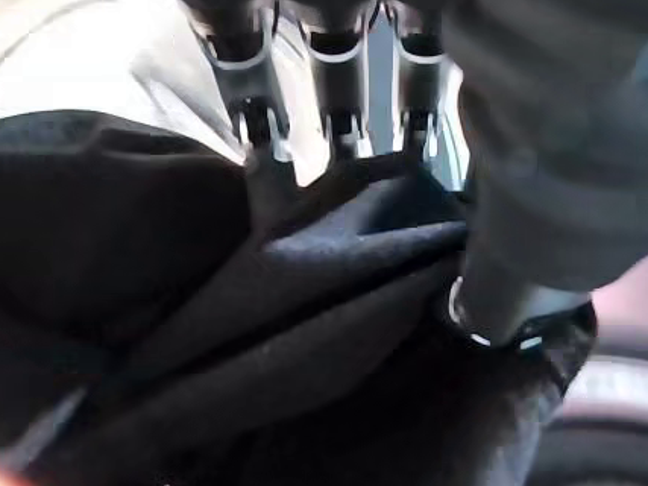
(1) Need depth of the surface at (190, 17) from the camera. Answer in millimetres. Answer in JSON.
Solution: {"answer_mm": 92}
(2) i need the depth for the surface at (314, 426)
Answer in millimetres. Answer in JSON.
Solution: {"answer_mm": 94}
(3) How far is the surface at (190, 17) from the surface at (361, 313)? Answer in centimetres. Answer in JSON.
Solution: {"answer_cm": 6.3}
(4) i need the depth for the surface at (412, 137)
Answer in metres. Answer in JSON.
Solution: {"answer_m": 0.143}
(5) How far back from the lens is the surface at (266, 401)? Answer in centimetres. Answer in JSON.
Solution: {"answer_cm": 9.1}
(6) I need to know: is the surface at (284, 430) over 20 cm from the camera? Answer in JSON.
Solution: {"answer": false}
